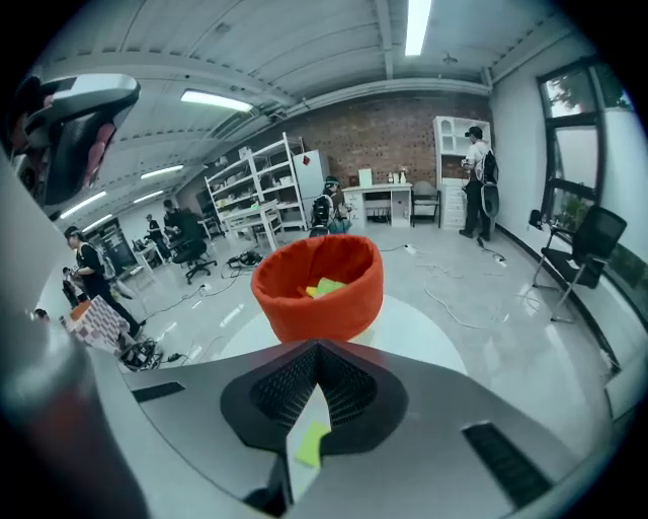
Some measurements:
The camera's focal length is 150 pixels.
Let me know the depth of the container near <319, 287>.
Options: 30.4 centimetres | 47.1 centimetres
30.4 centimetres
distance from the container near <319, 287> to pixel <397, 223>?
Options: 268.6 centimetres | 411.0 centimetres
268.6 centimetres
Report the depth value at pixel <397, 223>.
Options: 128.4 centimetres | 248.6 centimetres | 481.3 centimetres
248.6 centimetres
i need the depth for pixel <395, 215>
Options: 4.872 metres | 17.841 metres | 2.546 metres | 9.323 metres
2.546 metres
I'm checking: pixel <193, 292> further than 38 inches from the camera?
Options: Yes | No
Yes
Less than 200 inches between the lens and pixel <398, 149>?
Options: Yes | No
Yes
